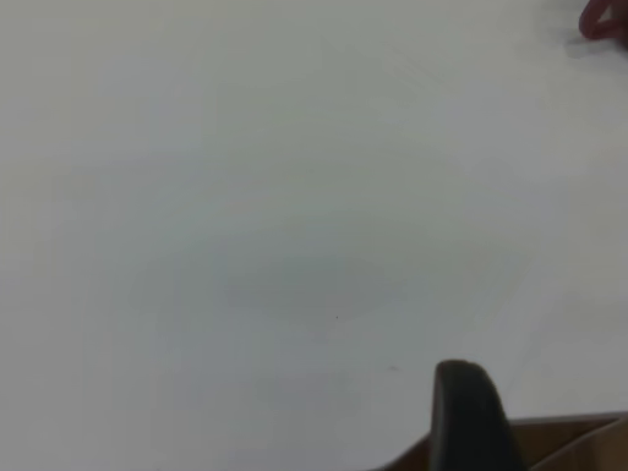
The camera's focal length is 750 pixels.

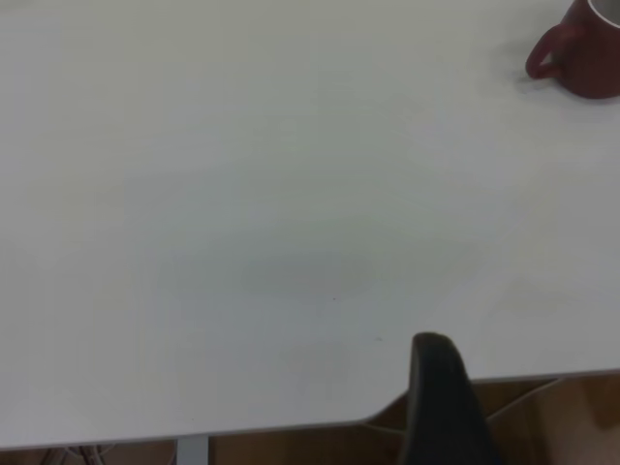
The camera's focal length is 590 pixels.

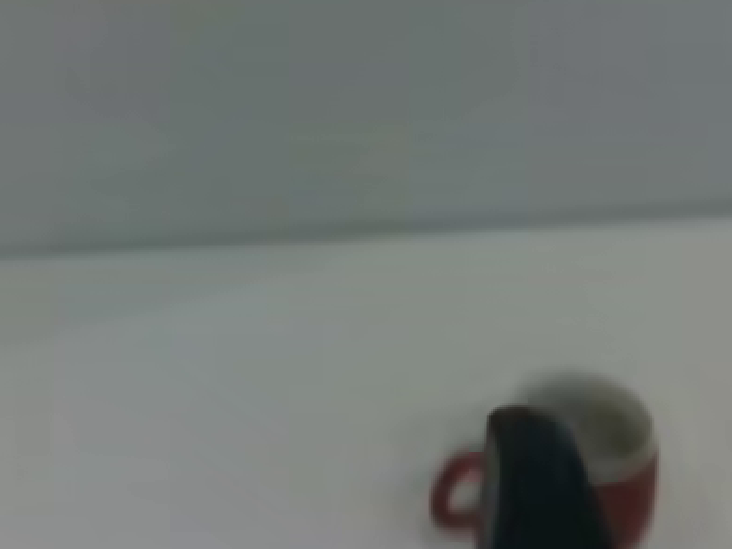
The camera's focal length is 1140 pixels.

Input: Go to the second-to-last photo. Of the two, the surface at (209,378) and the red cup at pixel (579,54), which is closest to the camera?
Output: the surface at (209,378)
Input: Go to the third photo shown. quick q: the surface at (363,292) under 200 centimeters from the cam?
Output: yes
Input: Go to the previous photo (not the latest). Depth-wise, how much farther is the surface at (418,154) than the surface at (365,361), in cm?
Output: 8.5 centimeters
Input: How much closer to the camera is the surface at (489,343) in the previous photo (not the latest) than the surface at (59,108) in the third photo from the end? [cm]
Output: 9.3 centimeters
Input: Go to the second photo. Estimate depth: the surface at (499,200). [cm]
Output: 53.0 centimeters
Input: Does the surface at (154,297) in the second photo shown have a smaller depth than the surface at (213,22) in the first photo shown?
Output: yes
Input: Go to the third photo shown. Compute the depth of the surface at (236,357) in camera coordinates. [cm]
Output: 78.0 centimeters
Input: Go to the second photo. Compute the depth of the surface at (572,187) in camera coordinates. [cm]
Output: 53.6 centimeters
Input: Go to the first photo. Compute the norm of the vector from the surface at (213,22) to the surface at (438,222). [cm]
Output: 24.6 centimeters
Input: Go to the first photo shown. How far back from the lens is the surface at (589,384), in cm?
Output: 46.9 centimeters
